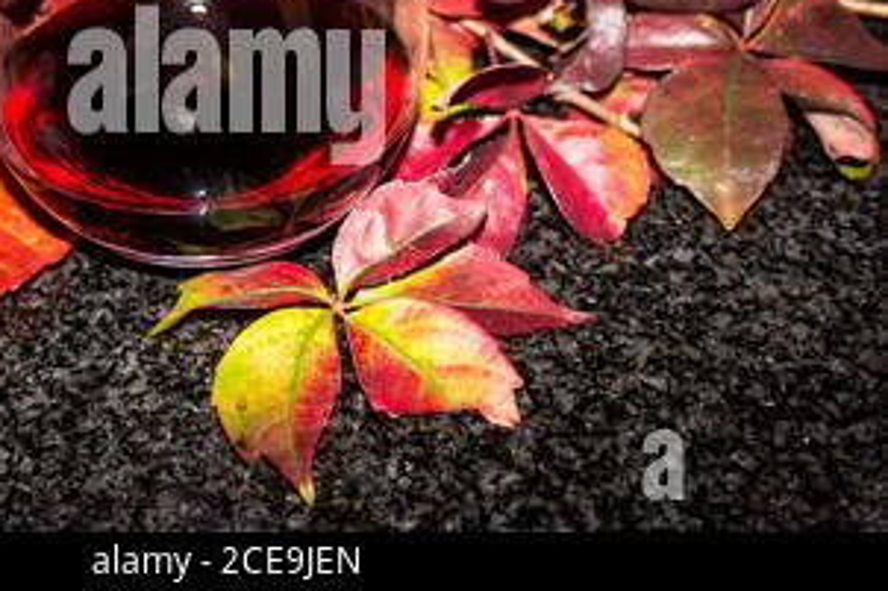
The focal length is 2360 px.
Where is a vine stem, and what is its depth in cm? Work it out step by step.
Pixel: (560, 89)
Opposite edges: (463, 22), (639, 136)
Size in the image = √((639 − 463)² + (136 − 22)²) = 210 px
Actual size ≈ 4.6 cm
Distance from the camera = focal length × actual size ÷ size in the image = 2360 × 4.6 ÷ 210 = 51.7 cm
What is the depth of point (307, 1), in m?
0.492
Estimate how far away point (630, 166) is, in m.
0.495
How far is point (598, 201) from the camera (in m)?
0.492
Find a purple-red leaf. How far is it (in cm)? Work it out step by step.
Pixel: (480, 292)
Opposite edges: (360, 292), (592, 316)
Size in the image = √((592 − 360)² + (316 − 292)²) = 233 px
Actual size ≈ 4.6 cm
Distance from the camera = focal length × actual size ÷ size in the image = 2360 × 4.6 ÷ 233 = 46.6 cm
